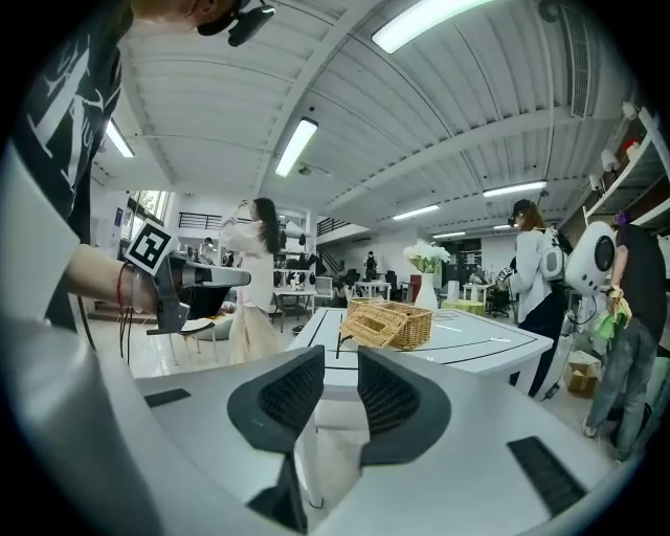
Tell me how far into the scene the wicker box sits, measured from the camera. Measure in meters. 0.37 meters
